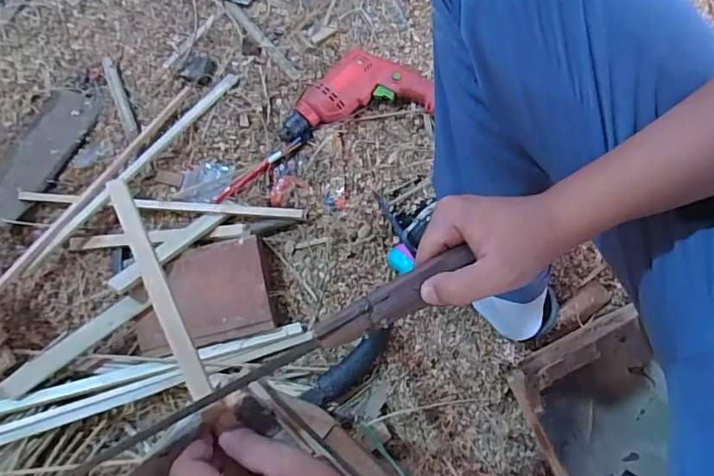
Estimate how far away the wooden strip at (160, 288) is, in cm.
38.5
